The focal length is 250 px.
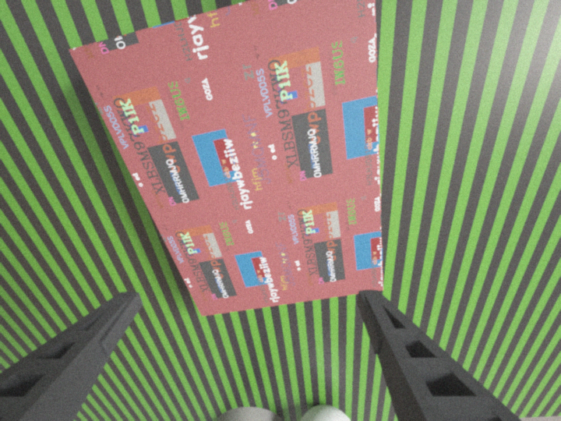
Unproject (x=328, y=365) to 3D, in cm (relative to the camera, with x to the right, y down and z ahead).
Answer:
(5.3, 17.2, 27.5)

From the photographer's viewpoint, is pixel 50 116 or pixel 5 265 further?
pixel 5 265

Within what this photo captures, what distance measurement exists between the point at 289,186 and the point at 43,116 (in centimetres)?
16.5

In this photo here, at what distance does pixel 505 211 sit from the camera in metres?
0.187

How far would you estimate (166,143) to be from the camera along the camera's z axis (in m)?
0.138

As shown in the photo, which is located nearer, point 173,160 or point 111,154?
point 173,160

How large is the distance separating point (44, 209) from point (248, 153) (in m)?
0.172

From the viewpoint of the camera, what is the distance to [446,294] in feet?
0.740

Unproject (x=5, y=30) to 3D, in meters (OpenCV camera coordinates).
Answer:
(-0.154, -0.101, 0.138)

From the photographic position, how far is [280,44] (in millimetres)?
117

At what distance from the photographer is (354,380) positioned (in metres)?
0.288

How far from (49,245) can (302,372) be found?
0.276m

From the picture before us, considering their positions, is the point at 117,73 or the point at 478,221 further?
the point at 478,221

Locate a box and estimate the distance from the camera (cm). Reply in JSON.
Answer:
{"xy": [253, 146], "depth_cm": 13.9}

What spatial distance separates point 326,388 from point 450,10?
360 mm

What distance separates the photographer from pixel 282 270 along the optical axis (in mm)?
179

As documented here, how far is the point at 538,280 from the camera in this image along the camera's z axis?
21.7cm

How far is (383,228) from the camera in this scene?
7.67 inches
